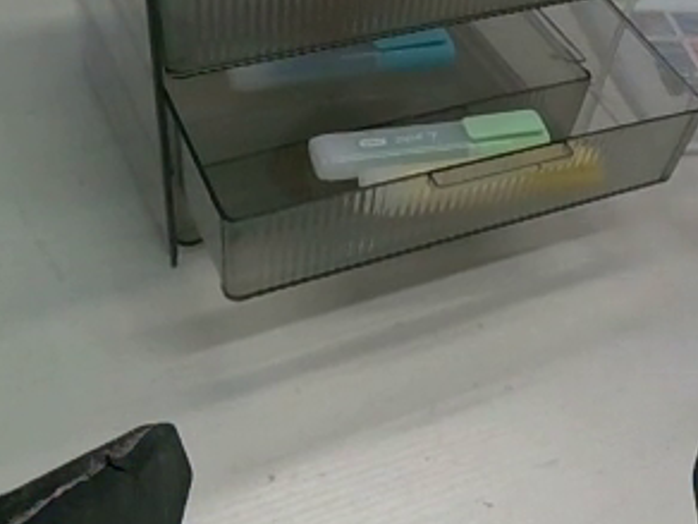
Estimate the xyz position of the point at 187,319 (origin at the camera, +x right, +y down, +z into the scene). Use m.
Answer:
(-0.075, 0.028, 0.457)

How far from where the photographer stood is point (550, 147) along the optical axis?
1.376 feet

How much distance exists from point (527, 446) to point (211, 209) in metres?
0.18

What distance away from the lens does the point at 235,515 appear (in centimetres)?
39.2

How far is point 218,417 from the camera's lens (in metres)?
0.42

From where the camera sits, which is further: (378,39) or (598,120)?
(598,120)

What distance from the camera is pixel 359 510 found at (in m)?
0.40

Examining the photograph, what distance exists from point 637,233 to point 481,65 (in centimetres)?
13.0

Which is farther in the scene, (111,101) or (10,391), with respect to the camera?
(111,101)

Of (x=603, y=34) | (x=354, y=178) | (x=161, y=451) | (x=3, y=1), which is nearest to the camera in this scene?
(x=161, y=451)

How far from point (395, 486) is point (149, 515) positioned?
0.914 ft

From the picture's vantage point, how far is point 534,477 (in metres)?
0.41

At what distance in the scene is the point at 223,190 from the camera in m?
0.49

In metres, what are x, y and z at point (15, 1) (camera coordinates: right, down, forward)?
(-0.196, -0.153, 0.600)

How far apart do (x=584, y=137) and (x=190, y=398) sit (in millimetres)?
213

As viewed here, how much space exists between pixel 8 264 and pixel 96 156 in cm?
8.2

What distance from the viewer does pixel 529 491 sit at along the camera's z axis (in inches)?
16.09

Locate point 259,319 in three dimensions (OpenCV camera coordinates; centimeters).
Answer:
(-4.2, 2.8, 46.0)

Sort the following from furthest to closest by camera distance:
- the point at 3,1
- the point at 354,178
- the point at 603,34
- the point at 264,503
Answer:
the point at 3,1 → the point at 603,34 → the point at 354,178 → the point at 264,503

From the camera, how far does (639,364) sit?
46.0cm

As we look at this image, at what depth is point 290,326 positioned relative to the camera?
0.46 m

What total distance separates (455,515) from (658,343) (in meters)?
0.15
